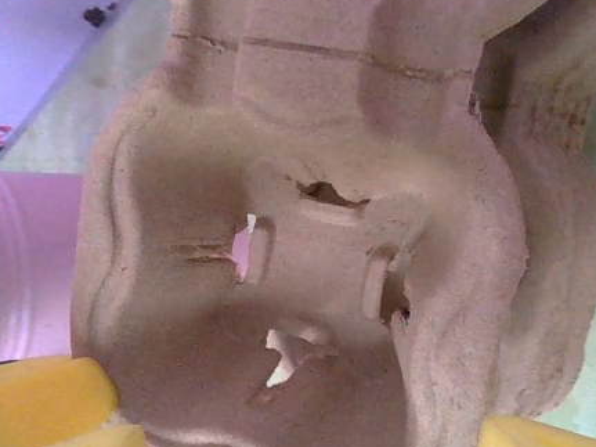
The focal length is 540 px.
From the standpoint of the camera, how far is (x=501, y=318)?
4.09 inches

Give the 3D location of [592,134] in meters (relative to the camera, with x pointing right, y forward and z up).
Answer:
(0.111, 0.202, 0.033)

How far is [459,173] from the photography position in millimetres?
104

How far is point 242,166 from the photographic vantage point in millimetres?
144

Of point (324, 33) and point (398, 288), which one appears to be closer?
point (324, 33)

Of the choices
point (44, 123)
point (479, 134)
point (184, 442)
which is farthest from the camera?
point (44, 123)

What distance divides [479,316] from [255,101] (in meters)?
0.06

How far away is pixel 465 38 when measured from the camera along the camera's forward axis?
0.10 meters

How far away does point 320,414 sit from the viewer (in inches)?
5.33

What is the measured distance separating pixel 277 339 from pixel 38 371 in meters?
0.07

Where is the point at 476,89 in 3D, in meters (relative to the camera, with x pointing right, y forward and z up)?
(0.047, 0.143, 0.036)

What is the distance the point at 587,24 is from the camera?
4.98 inches

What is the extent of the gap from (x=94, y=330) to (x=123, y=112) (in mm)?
56

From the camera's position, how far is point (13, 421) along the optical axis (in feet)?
0.39

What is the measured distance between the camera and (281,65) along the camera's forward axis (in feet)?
0.37

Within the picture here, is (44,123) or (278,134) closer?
(278,134)

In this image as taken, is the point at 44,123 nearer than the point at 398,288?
No

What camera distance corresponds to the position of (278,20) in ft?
0.36

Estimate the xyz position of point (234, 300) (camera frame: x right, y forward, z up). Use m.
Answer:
(-0.019, 0.158, -0.023)

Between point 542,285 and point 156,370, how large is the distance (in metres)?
0.10

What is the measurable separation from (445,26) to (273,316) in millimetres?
92

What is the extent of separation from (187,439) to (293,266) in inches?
2.13

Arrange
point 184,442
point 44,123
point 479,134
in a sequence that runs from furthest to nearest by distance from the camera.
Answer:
point 44,123 > point 184,442 > point 479,134
